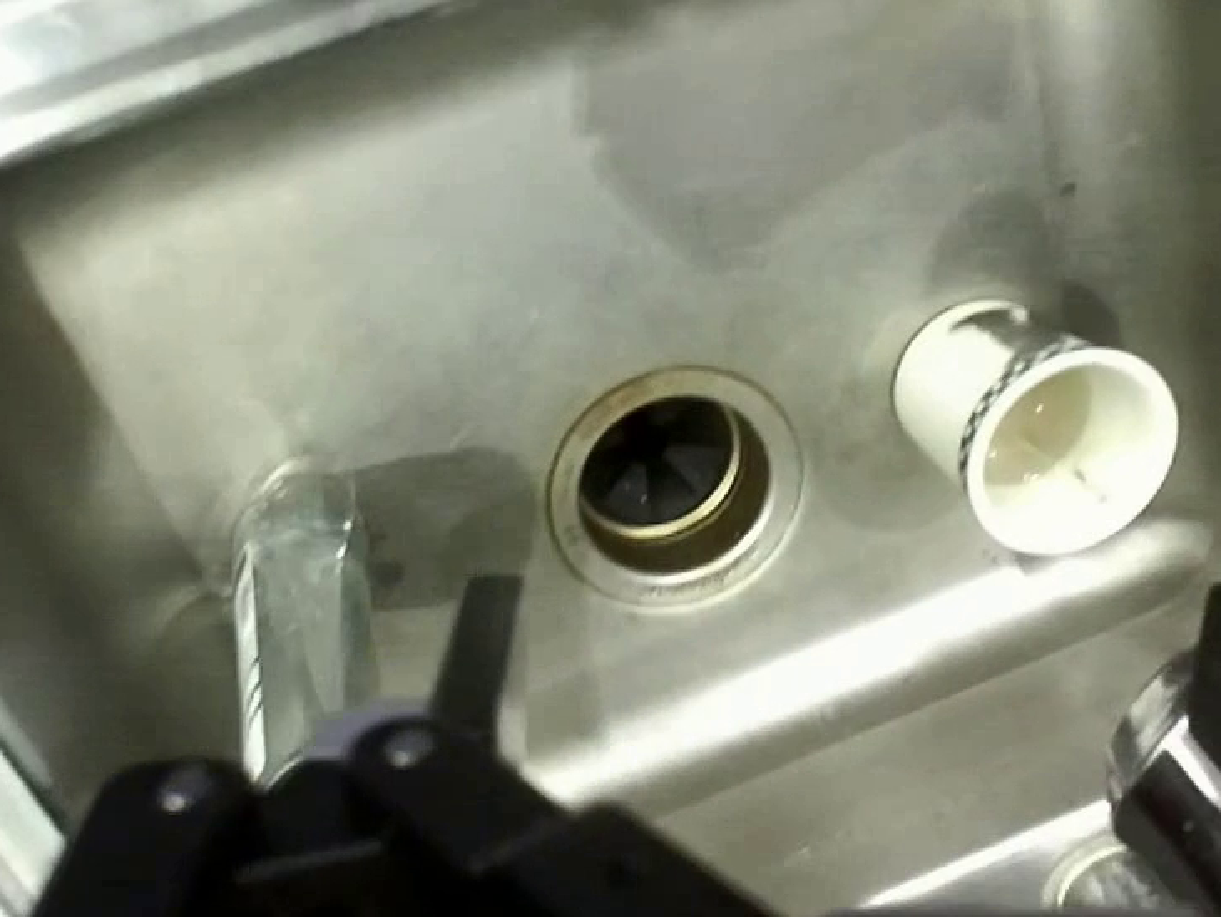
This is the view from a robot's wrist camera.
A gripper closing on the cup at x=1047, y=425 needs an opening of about 11 centimetres.
